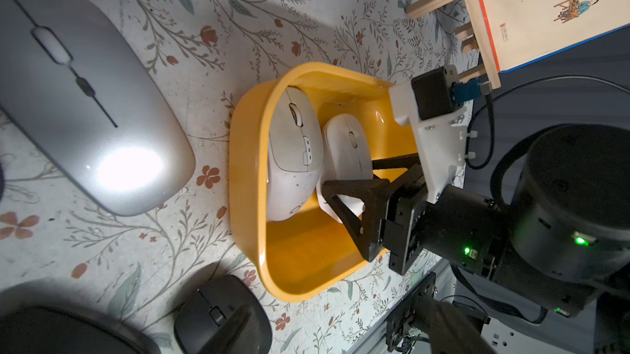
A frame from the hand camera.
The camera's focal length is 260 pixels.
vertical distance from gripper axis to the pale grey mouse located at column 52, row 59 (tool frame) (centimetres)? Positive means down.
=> -7.6
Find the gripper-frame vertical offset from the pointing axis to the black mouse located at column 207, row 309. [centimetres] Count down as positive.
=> 8.4
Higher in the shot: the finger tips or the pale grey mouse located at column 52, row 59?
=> the pale grey mouse located at column 52, row 59
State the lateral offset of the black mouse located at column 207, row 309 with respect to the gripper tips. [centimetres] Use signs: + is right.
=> -9.6
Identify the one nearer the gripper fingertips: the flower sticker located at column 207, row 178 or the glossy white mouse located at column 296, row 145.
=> glossy white mouse
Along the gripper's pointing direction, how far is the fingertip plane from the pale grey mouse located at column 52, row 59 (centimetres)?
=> 5.9
